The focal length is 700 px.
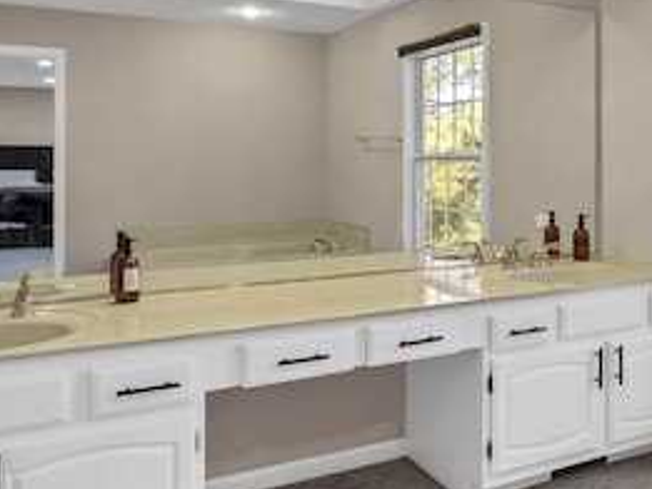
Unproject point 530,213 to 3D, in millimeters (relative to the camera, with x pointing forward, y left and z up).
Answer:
(3115, -943, 151)

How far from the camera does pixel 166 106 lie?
249 centimetres

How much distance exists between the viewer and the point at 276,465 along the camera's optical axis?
2.80 meters

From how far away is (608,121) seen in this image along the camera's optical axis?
3130 mm

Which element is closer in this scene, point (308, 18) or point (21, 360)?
point (21, 360)

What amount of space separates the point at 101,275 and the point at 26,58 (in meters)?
0.75

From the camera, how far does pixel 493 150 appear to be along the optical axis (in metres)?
2.97

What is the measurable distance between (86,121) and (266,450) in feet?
4.50

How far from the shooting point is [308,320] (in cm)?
214

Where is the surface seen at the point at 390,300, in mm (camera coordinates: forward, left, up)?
(2406, -232, -179)

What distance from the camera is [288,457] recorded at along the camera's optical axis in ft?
9.26

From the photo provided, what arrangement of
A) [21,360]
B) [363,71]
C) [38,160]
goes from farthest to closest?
1. [363,71]
2. [38,160]
3. [21,360]

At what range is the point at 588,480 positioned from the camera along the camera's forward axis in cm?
273

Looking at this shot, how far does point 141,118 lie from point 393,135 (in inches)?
38.7

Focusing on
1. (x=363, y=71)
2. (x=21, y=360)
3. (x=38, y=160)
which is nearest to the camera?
(x=21, y=360)

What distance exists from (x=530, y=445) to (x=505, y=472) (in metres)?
0.13

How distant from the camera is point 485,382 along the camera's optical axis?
8.03 feet

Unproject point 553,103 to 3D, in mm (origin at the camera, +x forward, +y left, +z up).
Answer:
(3089, -1059, 658)

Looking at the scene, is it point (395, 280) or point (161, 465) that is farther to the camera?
point (395, 280)

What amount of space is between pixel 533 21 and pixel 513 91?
34 cm

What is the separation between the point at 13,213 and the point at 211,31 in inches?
35.5

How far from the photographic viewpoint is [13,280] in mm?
2359
